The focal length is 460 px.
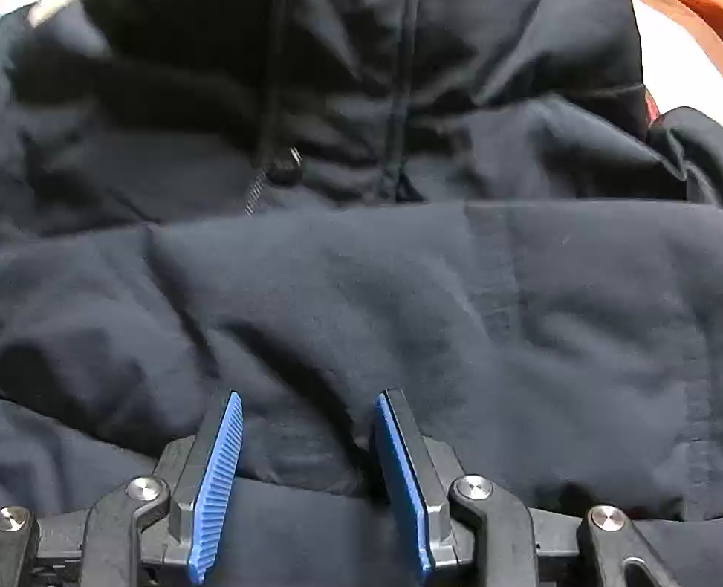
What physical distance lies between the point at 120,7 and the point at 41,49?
69 mm

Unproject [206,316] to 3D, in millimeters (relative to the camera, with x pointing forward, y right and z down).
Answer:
(130, -46, 7)

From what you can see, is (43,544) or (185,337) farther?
(185,337)

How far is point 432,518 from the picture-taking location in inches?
2.81

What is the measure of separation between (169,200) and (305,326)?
9.8cm

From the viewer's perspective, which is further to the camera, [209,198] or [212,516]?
[209,198]

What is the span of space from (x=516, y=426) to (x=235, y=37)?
0.178 m

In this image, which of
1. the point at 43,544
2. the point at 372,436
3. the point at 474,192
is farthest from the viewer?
the point at 474,192

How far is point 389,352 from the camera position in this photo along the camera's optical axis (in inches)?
4.91

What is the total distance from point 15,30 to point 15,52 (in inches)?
4.60

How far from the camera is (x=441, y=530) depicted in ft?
0.227

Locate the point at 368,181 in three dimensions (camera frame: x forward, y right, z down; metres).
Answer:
(0.173, 0.003, -0.043)

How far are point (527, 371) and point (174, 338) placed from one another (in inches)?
4.15

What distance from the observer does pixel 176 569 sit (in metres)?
0.058

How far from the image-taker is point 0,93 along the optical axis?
0.202 meters

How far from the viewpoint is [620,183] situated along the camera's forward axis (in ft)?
0.501

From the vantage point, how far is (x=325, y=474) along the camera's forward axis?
0.121m

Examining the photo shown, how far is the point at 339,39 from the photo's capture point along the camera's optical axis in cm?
16.3

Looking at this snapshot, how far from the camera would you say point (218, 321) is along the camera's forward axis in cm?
12.8

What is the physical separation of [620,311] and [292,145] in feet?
0.450

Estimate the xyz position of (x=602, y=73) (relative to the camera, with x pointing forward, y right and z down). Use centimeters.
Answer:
(16.2, 10.8, -9.4)

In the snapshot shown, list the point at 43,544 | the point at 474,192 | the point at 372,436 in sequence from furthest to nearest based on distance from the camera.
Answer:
1. the point at 474,192
2. the point at 372,436
3. the point at 43,544
